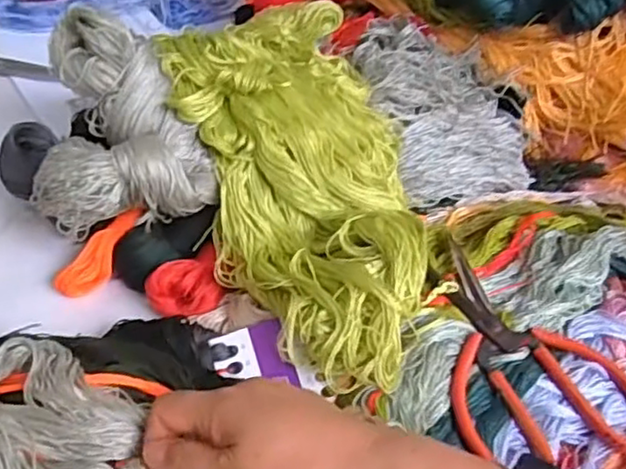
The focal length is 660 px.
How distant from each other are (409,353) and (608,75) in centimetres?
38.0

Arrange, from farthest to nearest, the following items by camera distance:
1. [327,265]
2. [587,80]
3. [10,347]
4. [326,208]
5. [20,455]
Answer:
1. [587,80]
2. [326,208]
3. [327,265]
4. [10,347]
5. [20,455]

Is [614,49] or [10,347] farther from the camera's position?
[614,49]

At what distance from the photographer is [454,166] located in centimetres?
60.9

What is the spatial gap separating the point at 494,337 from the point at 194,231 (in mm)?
249

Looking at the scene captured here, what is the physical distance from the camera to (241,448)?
0.335 metres

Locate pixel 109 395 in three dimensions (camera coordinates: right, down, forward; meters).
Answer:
(-0.124, 0.098, 0.395)

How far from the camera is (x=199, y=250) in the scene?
545 mm

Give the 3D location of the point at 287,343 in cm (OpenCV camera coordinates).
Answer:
(-1.8, 7.4, 45.1)

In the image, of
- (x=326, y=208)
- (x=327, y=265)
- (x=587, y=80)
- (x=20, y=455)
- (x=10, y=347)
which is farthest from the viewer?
(x=587, y=80)

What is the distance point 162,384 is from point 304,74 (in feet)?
0.946

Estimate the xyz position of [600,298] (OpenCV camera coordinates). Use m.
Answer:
(0.213, 0.048, 0.503)

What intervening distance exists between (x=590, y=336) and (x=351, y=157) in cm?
21.7

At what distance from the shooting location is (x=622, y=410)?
44.1 cm

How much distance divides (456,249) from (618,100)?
25.6cm

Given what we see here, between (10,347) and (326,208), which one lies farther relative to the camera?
(326,208)

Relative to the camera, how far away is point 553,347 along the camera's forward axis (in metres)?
0.461

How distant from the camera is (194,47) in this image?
561mm

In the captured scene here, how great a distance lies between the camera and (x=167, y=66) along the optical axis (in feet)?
1.781

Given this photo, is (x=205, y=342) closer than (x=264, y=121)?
Yes

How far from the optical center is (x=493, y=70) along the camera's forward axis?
0.683 meters

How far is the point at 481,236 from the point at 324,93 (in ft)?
0.579

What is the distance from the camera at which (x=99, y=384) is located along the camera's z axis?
0.400m
